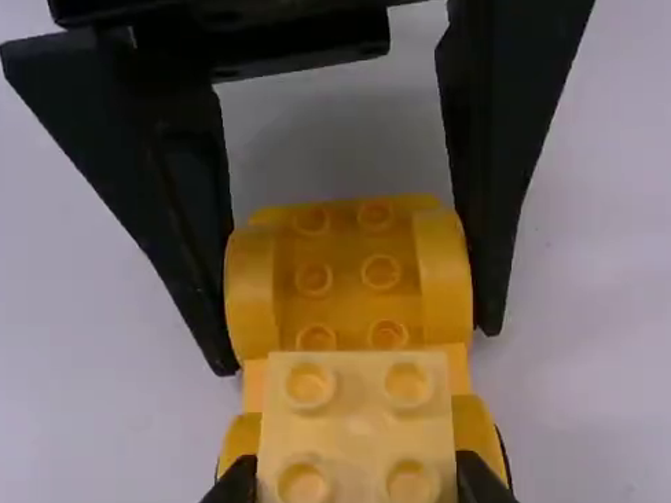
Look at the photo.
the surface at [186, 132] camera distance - 122 millimetres
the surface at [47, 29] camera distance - 211 millimetres
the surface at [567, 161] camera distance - 163 millimetres
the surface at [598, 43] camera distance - 183 millimetres
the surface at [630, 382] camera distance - 131 millimetres
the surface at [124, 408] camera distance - 141 millimetres
